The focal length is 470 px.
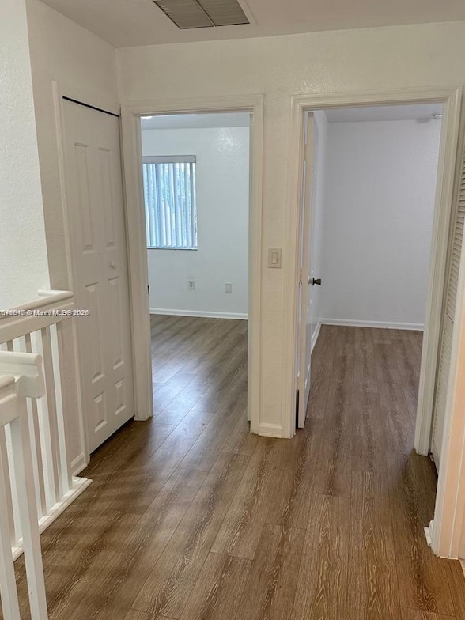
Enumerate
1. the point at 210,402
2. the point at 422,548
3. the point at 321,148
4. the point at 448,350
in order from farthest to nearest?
the point at 321,148
the point at 210,402
the point at 448,350
the point at 422,548

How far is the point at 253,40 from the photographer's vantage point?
2580 mm

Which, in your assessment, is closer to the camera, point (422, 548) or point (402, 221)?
point (422, 548)

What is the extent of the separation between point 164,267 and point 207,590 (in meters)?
4.98

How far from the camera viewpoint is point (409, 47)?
240 centimetres

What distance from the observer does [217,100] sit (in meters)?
2.68

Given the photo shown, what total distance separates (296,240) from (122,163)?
3.88ft

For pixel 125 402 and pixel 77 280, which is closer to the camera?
pixel 77 280

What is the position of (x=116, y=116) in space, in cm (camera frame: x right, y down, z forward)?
(-70, -116, 282)

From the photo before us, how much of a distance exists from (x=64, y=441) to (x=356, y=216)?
4443 mm

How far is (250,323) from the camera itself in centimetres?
297

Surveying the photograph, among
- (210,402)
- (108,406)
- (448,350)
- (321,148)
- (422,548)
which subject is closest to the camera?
(422,548)

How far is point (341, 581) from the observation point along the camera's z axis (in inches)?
73.2

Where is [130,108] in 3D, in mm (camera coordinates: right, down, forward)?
(-608, -1206, 2805)

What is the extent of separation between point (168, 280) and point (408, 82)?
4.49 meters

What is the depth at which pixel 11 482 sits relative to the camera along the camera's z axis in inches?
97.2

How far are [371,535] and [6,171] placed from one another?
2.41 metres

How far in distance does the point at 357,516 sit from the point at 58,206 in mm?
2113

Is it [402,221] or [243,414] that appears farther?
[402,221]

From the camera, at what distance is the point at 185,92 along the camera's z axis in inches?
107

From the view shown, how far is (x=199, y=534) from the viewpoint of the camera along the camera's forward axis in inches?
84.1

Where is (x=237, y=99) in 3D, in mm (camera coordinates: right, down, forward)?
(30, -1198, 2652)

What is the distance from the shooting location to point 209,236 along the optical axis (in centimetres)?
617
